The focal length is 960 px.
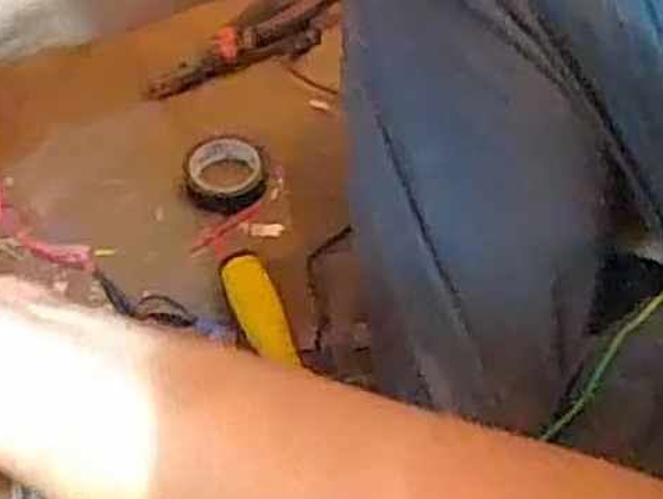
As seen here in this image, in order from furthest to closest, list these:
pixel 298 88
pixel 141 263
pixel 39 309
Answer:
pixel 298 88 > pixel 141 263 > pixel 39 309

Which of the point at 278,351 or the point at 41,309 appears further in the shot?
the point at 278,351

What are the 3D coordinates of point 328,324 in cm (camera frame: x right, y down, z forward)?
(-0.2, 4.9, 62.3)

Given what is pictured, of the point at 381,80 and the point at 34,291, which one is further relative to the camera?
the point at 381,80

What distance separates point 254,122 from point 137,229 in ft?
0.431

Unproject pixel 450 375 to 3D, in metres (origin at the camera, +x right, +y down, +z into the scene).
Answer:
(0.063, 0.067, 0.514)

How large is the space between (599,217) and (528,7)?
0.385ft

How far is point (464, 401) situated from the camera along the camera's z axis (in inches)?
19.87

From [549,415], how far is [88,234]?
0.351m

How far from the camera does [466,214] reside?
0.529 m

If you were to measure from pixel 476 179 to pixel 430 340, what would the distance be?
0.092 meters

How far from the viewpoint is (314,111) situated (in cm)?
74.8

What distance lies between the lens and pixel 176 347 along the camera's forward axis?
0.979 ft

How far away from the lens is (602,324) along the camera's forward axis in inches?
19.64

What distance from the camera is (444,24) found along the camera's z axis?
512 millimetres

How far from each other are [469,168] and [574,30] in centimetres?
9.2

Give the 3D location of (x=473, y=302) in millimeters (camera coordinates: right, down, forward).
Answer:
(77, 29, 522)

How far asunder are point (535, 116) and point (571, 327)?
0.376ft

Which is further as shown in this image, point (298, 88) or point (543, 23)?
point (298, 88)

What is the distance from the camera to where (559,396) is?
0.491 meters

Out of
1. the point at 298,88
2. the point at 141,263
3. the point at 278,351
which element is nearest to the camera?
the point at 278,351

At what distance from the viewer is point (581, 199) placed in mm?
510

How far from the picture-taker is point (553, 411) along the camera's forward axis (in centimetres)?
48.4
